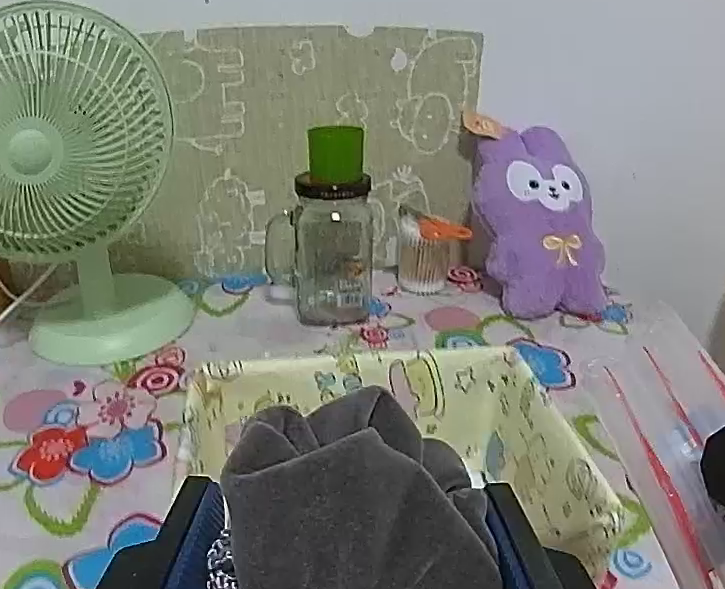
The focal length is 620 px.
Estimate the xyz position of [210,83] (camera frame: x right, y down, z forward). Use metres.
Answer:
(-0.160, -0.226, 0.615)

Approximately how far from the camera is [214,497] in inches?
4.25

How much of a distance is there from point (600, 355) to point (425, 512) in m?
0.503

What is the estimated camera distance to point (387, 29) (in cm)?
62.2

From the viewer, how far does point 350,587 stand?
0.089m

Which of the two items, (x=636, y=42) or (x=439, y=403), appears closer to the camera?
(x=439, y=403)

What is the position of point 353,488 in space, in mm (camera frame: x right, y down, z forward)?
(-1, 30, 92)

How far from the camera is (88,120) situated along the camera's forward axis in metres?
0.400

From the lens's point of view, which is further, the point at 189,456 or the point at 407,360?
the point at 407,360

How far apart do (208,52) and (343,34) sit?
14.4 centimetres

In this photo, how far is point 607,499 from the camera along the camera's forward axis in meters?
0.247

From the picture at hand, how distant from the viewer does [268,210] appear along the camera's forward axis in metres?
0.684

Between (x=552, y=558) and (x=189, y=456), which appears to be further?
(x=189, y=456)

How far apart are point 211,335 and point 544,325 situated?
327 millimetres

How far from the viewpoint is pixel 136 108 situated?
41.5cm

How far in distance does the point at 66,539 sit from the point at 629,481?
38.0 cm

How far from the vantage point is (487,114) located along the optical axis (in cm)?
67.9

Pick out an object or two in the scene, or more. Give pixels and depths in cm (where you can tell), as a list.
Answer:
- bag [675,425]
- green lid [336,154]: 53.8 cm
- pale yellow fabric bin [545,425]: 30.9 cm
- purple plush bunny [540,225]: 60.9 cm
- green desk fan [47,155]: 39.6 cm
- grey velvet drawstring pouch [350,535]: 9.1 cm
